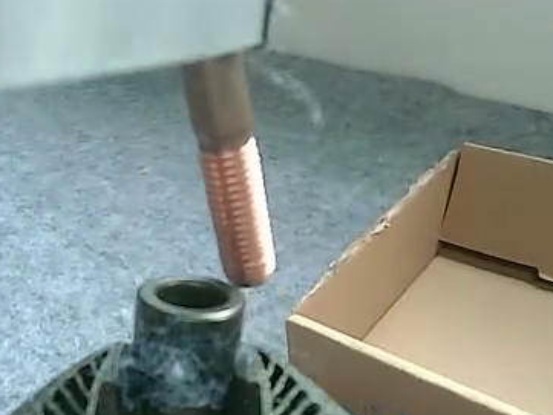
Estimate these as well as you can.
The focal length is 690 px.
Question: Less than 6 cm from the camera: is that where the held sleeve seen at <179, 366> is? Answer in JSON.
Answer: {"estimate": false}

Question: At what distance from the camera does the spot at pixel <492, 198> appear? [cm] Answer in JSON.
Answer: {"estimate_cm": 33.4}

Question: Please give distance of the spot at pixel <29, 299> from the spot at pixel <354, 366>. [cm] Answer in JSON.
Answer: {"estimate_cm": 18.9}

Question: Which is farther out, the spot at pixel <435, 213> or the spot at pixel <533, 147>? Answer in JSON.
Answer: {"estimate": "spot at pixel <533, 147>"}

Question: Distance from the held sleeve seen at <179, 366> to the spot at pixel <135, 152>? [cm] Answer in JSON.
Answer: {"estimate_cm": 38.9}

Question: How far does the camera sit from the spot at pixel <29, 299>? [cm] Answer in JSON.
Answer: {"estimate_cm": 34.4}

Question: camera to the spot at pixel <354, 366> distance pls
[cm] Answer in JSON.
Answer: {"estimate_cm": 23.2}

